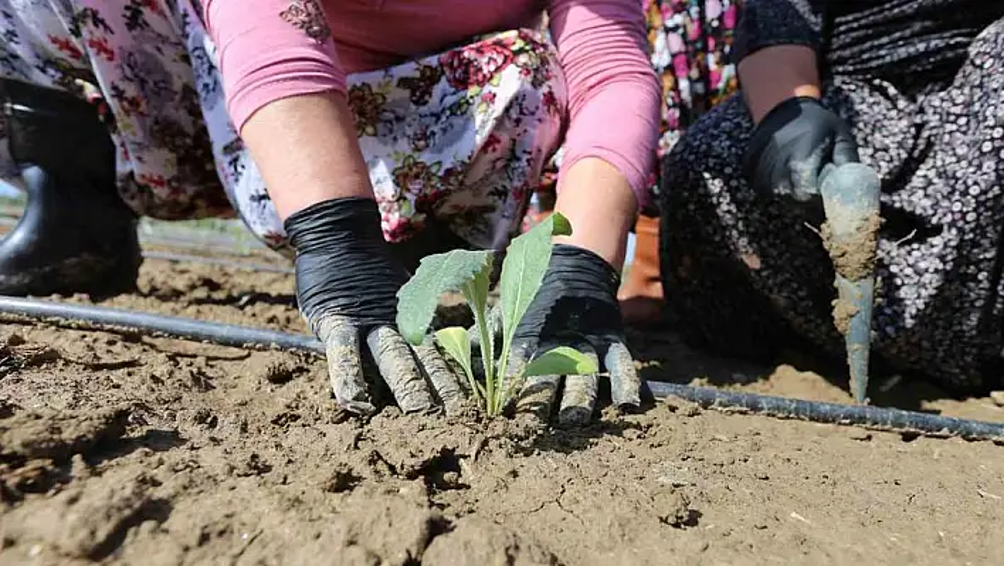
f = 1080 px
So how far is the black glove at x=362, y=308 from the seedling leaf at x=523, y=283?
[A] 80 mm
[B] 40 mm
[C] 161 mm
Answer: C
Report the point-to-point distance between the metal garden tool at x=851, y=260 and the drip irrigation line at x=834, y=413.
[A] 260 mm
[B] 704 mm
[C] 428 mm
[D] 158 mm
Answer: D
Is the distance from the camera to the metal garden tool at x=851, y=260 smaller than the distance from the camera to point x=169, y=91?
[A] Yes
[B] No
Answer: A
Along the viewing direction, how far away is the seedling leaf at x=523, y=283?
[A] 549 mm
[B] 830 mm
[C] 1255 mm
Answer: B
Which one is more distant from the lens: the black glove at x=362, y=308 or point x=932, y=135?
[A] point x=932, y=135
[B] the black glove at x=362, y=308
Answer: A
